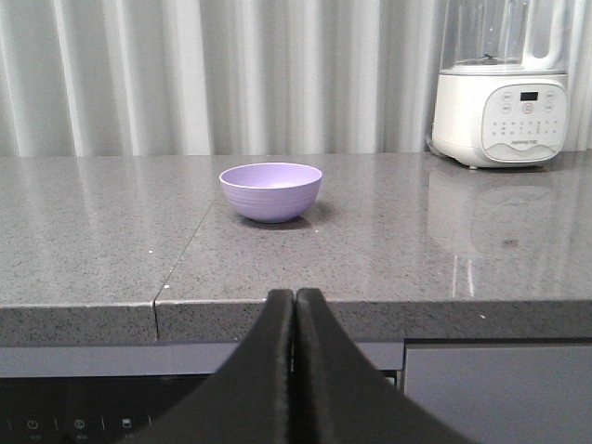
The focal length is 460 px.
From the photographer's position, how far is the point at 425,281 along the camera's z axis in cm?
43.9

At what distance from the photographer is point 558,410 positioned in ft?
1.51

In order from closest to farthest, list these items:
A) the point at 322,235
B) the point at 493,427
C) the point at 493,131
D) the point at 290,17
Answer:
1. the point at 493,427
2. the point at 322,235
3. the point at 493,131
4. the point at 290,17

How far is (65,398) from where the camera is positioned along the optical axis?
0.46 meters

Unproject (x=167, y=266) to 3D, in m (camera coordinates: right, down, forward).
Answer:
(-0.132, 0.046, 0.480)

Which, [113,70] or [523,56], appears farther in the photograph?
[113,70]

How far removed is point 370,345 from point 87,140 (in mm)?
835

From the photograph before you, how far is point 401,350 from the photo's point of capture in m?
0.44

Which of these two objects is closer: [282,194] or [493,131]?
[282,194]

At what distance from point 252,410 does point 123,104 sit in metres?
1.05

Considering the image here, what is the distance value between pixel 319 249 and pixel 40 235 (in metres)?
0.34

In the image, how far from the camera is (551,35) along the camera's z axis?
77.7 centimetres

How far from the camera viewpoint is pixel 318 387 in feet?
0.25

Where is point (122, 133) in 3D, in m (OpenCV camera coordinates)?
(-0.390, -0.199, 1.039)

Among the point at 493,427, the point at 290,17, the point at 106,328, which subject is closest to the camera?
the point at 106,328

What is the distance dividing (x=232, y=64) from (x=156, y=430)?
3.242ft

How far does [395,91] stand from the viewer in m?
1.01

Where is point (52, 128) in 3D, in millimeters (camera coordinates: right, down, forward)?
(-545, -210, 1040)

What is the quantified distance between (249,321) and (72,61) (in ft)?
2.63

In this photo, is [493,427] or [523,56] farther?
[523,56]

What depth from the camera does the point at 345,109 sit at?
1.02 metres

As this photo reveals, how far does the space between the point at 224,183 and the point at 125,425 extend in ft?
0.93

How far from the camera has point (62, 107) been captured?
40.72 inches
